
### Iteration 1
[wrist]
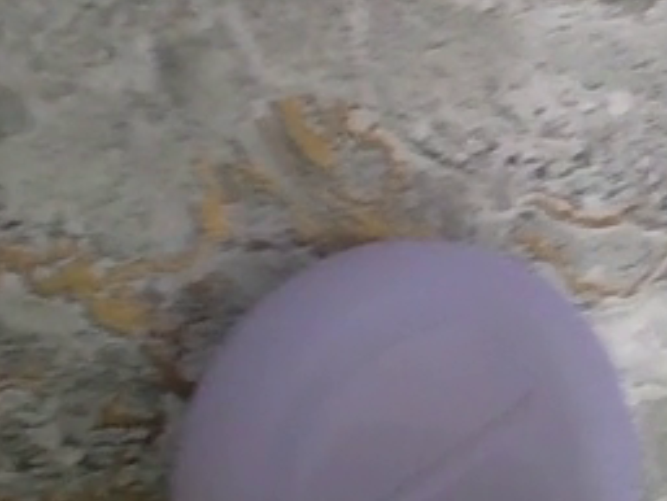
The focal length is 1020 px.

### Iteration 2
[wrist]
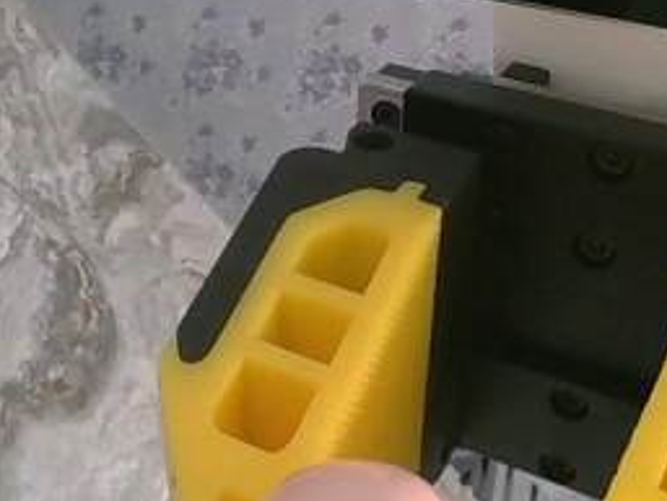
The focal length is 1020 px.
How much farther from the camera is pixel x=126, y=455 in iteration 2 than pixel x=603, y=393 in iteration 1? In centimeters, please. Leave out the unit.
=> 40
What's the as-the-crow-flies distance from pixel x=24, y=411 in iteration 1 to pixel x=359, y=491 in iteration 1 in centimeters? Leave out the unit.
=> 3
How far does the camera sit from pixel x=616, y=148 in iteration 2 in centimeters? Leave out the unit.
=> 14
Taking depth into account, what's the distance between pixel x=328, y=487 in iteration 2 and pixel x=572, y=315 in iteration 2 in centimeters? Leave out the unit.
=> 9
